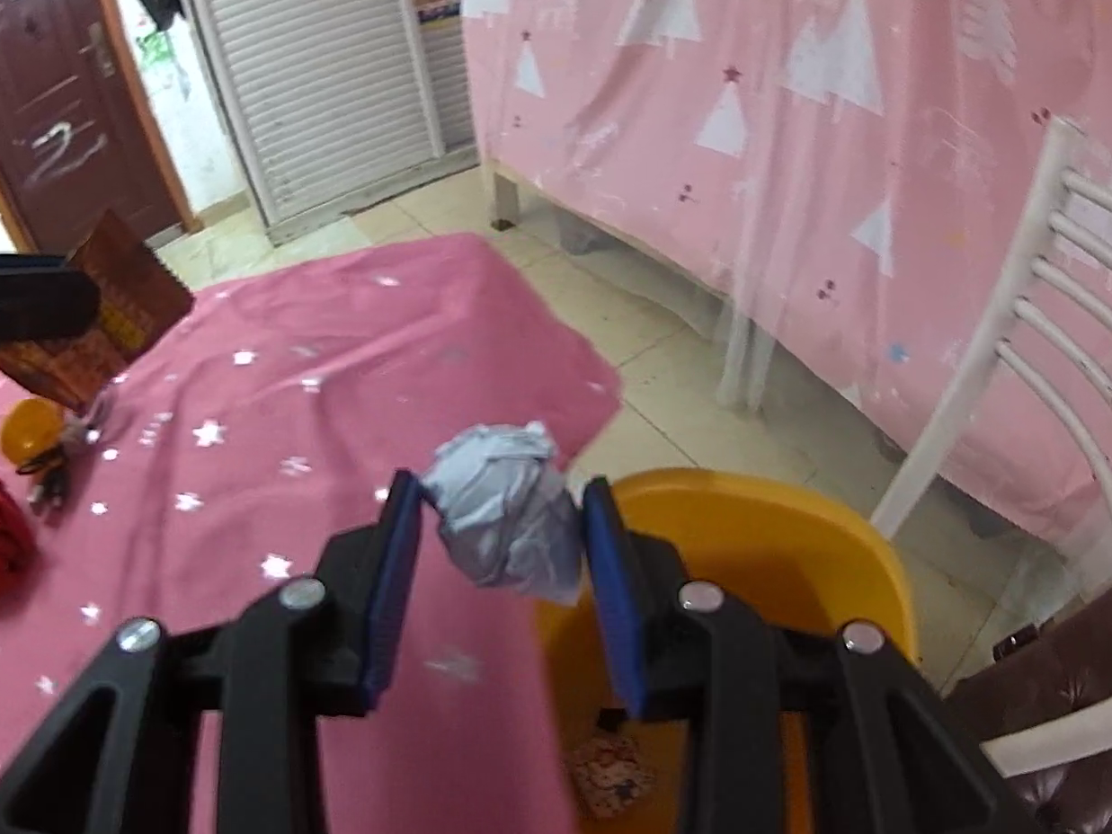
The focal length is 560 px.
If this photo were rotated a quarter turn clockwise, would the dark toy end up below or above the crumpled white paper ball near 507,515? above
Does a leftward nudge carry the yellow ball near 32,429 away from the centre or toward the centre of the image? away from the centre
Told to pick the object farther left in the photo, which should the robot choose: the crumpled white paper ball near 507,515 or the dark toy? the dark toy
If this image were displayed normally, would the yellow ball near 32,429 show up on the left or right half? left
